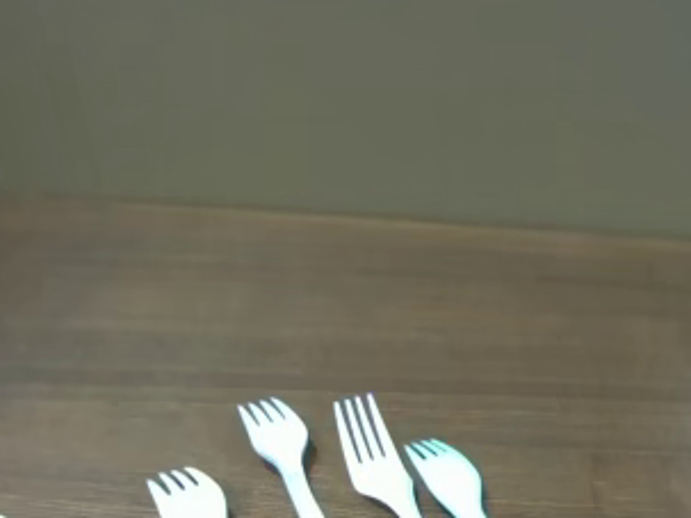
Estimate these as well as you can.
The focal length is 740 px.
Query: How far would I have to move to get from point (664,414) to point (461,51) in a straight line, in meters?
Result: Point (664,414) and point (461,51) are 0.312 m apart.
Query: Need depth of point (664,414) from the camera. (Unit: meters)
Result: The distance between the lens and point (664,414) is 0.391 m.
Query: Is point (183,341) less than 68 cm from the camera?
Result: Yes
